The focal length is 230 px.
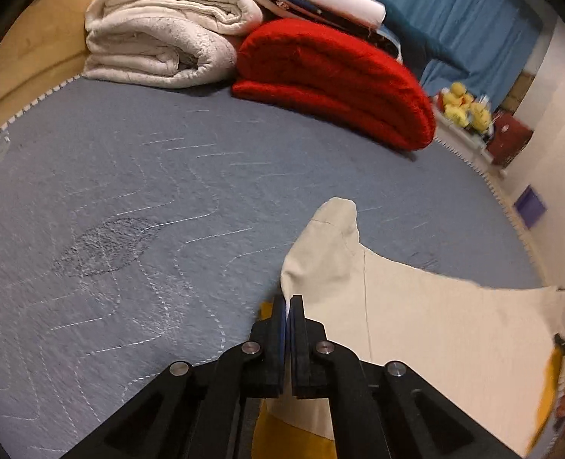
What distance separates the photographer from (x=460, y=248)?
1.365 feet

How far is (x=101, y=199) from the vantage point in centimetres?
23.1

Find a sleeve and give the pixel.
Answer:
(335,224)

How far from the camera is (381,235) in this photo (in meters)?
0.349

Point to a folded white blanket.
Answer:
(164, 38)

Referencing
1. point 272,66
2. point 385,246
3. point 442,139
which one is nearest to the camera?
point 385,246

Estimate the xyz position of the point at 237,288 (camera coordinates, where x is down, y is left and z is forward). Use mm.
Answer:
(57, 44, 221)

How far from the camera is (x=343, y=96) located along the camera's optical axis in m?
0.507

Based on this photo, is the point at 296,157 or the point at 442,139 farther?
the point at 442,139

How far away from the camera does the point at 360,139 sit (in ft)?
1.926

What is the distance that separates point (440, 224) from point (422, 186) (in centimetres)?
14.0

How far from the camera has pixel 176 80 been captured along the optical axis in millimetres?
453

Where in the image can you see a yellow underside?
(289, 448)

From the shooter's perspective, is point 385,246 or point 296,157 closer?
point 385,246

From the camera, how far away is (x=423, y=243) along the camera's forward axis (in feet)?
1.236

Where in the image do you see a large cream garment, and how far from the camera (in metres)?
(421, 315), 0.239 metres

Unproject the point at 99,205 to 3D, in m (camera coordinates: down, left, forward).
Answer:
(-0.032, 0.228, 0.225)

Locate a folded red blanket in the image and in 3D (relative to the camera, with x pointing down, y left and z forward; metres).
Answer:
(335, 83), at (-0.354, -0.125, 0.479)

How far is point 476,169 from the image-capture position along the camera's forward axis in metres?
1.043

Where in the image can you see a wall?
(562, 163)

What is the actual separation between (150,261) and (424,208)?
20.83 inches

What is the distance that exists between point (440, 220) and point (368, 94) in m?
0.349

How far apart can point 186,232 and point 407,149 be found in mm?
646
